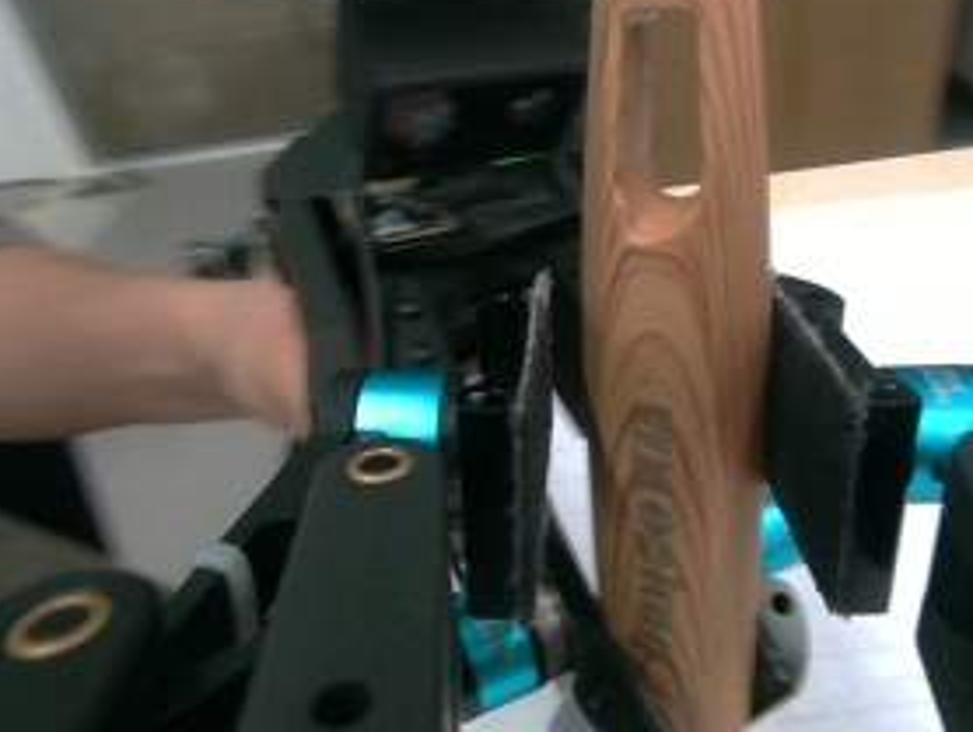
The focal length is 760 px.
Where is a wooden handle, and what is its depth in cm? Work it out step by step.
Pixel: (673, 250)
Endpoints: (586, 330), (768, 330)
Span in the image = 768 - 586 = 182 px
Physical span ≈ 2.0 cm
Distance = focal length * physical span / span in the image = 760 * 2.0 / 182 = 8.4 cm
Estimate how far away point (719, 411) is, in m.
0.085
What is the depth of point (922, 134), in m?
1.897
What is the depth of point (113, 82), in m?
2.484
